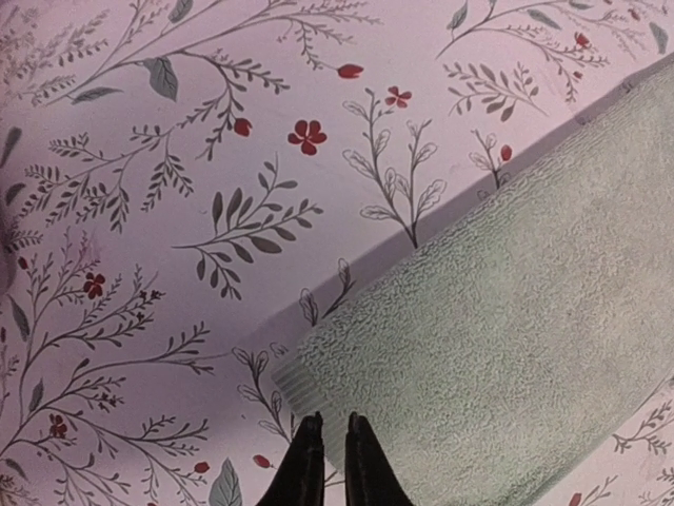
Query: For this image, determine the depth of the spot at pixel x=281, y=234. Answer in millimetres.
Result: The camera is 149 mm from the spot at pixel x=281, y=234.
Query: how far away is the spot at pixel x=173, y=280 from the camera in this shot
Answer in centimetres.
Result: It's about 15.0 cm away.
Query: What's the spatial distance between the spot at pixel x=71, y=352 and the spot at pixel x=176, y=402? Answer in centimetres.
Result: Roughly 6.8 cm.
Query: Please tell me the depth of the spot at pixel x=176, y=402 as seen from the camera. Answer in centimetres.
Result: Maybe 14.3 cm.
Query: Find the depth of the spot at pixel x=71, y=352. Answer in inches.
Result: I'd say 5.9 in.
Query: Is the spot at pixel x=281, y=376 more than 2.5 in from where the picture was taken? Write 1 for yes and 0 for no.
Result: 1
